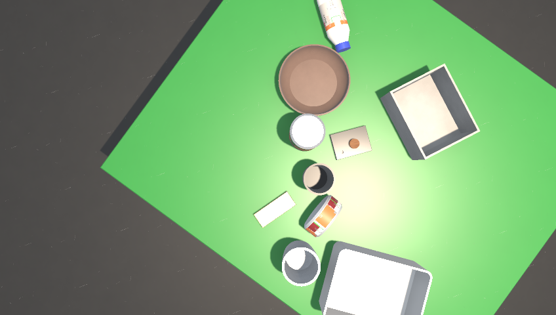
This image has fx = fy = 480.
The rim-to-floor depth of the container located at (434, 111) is 8.5 centimeters.
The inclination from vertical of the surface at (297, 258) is 90 degrees.
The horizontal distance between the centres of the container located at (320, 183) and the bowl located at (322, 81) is 19.7 centimeters.
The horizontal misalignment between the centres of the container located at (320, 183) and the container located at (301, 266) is 16.6 centimeters.
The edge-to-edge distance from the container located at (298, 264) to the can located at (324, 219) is 2.0 centimeters.
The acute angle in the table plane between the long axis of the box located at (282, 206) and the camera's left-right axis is 35 degrees.
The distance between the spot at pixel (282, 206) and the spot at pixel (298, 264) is 12.5 centimeters.
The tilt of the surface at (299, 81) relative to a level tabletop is 0 degrees.
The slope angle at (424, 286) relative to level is 89 degrees.
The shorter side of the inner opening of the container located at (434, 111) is 11.0 centimeters.
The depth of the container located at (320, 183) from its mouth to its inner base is 9.7 centimeters.
